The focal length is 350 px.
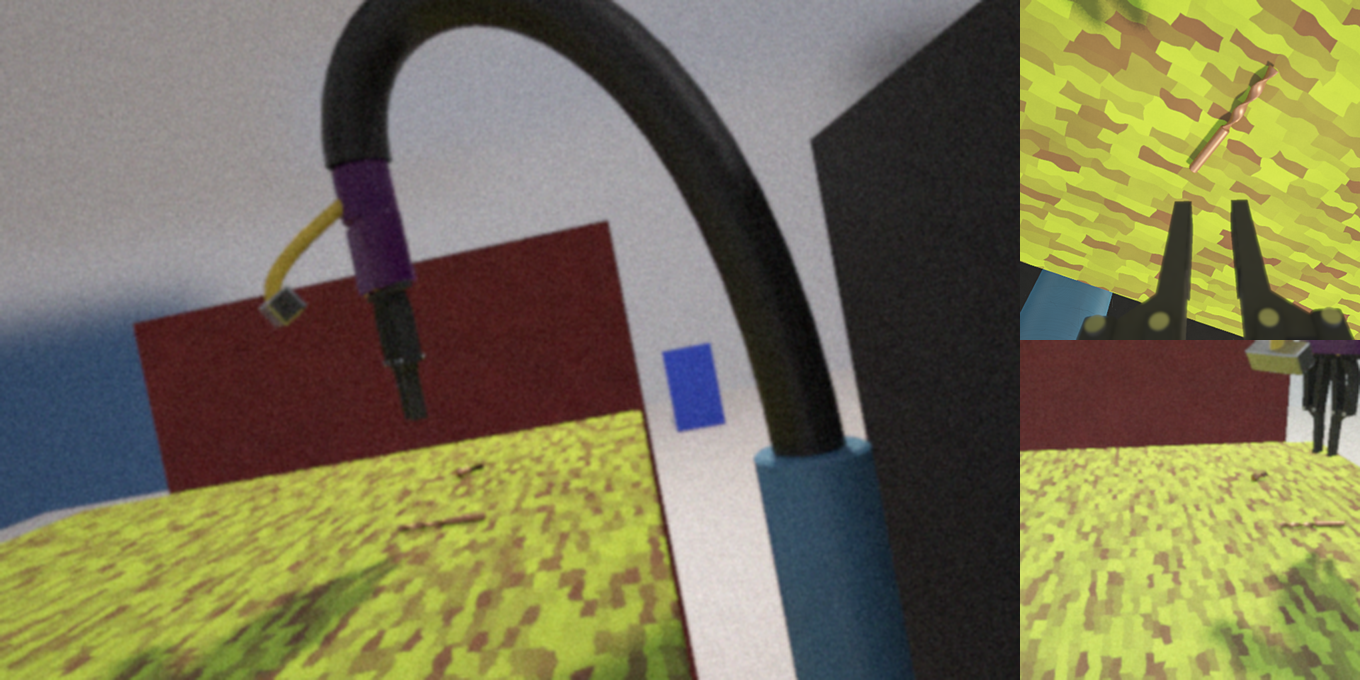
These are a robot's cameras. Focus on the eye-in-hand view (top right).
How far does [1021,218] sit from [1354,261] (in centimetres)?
26.7

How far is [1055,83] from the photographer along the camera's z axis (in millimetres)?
212

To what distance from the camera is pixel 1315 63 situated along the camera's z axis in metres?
0.20

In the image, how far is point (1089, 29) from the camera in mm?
195

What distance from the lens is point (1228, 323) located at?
1.085ft

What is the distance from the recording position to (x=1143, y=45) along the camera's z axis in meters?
0.20

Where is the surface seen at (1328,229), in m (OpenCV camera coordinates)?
(0.109, 0.047, 0.265)

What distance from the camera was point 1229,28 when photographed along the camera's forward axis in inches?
7.51

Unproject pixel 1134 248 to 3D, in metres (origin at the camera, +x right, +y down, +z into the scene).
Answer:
(-0.044, 0.063, 0.282)

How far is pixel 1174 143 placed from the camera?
23.0 centimetres

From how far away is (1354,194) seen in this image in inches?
9.69

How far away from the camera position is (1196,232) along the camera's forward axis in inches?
10.67

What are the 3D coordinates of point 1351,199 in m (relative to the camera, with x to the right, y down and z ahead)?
(0.120, 0.022, 0.249)
